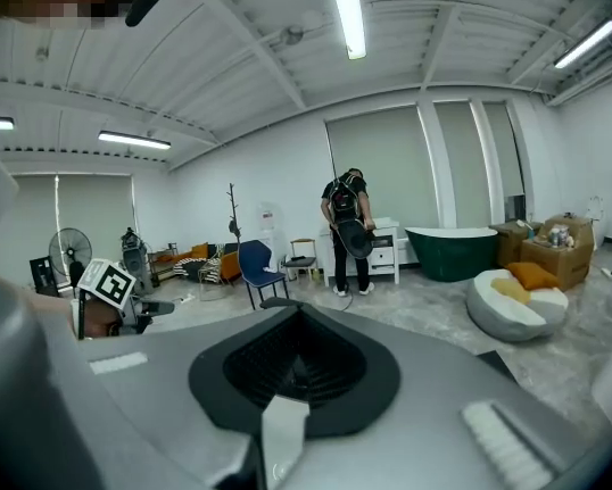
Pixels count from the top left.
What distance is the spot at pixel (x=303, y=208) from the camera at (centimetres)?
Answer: Close to 284.2 cm.
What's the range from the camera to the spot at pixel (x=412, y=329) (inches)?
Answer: The depth is 51.0 in.
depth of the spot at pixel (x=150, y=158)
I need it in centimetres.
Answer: That's 282.3 cm.
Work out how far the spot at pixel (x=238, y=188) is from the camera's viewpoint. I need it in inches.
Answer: 122.7 in.
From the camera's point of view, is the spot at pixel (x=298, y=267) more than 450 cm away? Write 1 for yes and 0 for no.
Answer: 0
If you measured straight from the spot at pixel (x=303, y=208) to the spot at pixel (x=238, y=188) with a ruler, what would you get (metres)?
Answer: About 1.409 m apart.
